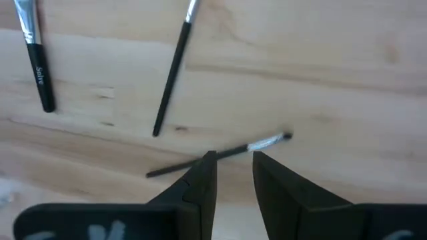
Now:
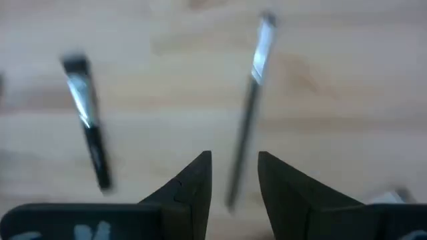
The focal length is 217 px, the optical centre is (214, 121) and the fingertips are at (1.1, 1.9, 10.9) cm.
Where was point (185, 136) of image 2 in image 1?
[123, 67]
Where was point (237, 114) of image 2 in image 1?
[172, 50]
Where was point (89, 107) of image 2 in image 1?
[33, 24]
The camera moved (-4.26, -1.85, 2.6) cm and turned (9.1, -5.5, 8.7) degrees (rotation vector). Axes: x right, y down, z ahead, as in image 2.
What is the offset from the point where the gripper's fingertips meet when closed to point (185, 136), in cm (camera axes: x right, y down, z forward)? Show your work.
In image 1: (123, 67)
Lens distortion: small
With the camera's turn undone = (123, 67) rotated by (-9.1, 5.5, -8.7) degrees = (144, 116)
Shift in x = 144 − 185 = -41 px
Pixels from centre = 144 − 214 = -70 px
Depth = (focal length × move right − pixels from centre × move ahead) / shift = (217 × (-4.26) − (-70) × 2.6) / (-41) = (-924.42 − (-182)) / (-41) = -742.42 / (-41) = 18.1 cm
Right of the camera = (x − centre x) × depth / focal length = (185 − 214) × 18.1 / 217 = -2.4 cm
Down from the camera = (y − centre y) × depth / focal length = (136 − 121) × 18.1 / 217 = 1.3 cm
Offset = (right, down, depth) − fingertips = (-2.4, 1.3, 18.1) − (1.1, 1.9, 10.9) = (-3.5, -0.6, 7.2) cm
Would closing now pinch that exact spot? no
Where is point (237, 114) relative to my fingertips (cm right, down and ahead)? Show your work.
In image 1: (172, 50)
Lens distortion: small
With the camera's turn undone = (172, 50) rotated by (-9.1, 5.5, -8.7) degrees = (187, 92)
Shift in x = 187 − 237 = -50 px
Pixels from centre = 187 − 214 = -27 px
Depth = (focal length × move right − pixels from centre × move ahead) / shift = (217 × (-4.26) − (-27) × 2.6) / (-50) = (-924.42 − (-70.2)) / (-50) = -854.22 / (-50) = 17.1 cm
Right of the camera = (x − centre x) × depth / focal length = (237 − 214) × 17.1 / 217 = 1.8 cm
Down from the camera = (y − centre y) × depth / focal length = (114 − 121) × 17.1 / 217 = -0.6 cm
Offset = (right, down, depth) − fingertips = (1.8, -0.6, 17.1) − (1.1, 1.9, 10.9) = (0.7, -2.5, 6.2) cm
Would closing now pinch that exact spot? no
